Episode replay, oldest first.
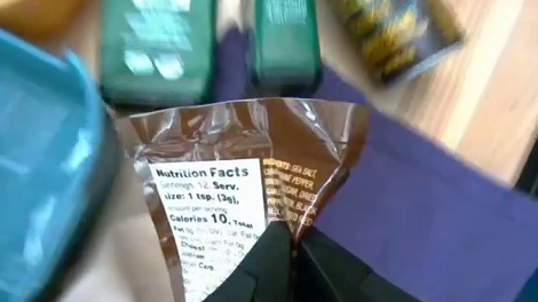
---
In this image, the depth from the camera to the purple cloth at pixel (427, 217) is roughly 9 inches.
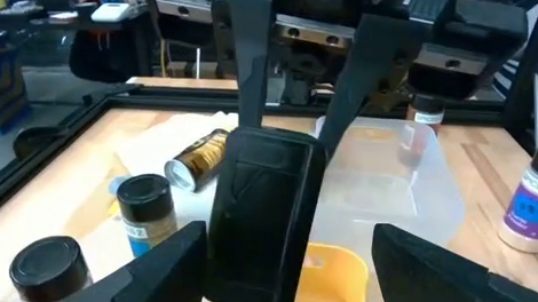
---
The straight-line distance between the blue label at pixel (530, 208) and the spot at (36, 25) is 93 inches.
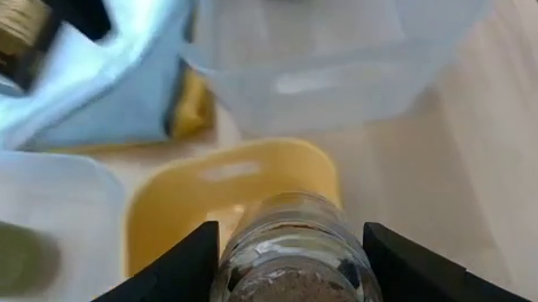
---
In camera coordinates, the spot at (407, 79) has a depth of 8 inches.
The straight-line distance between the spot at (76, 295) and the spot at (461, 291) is 9 inches.
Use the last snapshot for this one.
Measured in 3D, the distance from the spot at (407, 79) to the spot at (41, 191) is 10 inches.
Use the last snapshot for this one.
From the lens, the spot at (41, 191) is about 10 inches away.
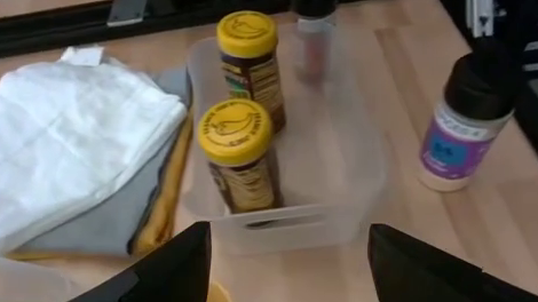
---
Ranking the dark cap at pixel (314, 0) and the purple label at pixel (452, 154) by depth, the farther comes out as the dark cap.
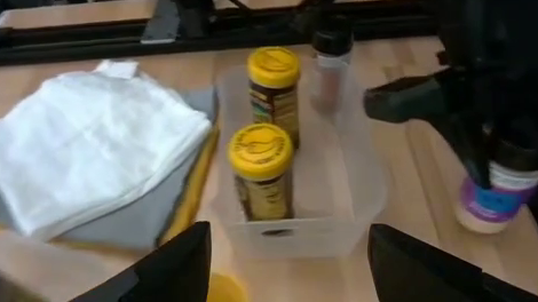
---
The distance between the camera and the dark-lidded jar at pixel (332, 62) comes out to 16 inches.
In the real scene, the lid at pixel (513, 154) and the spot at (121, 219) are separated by 13 inches, point to point.
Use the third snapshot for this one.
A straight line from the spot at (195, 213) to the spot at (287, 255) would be 6 inches long.
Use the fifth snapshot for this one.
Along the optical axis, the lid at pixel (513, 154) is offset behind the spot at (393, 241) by 7 inches.
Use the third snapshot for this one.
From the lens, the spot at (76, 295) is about 9 inches away.
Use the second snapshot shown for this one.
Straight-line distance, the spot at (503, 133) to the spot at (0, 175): 31 inches.
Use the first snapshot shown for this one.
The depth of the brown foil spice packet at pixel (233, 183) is 4 inches.
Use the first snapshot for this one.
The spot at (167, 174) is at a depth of 5 inches.
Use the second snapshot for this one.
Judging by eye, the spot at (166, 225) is 12 inches from the camera.
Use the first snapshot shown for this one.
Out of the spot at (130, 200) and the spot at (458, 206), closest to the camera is the spot at (130, 200).
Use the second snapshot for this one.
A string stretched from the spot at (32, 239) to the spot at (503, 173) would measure 24 inches.
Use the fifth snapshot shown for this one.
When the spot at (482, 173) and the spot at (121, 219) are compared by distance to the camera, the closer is the spot at (482, 173).
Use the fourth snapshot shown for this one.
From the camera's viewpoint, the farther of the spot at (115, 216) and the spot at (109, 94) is the spot at (109, 94).
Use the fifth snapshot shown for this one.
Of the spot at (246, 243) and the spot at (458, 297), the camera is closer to the spot at (458, 297).
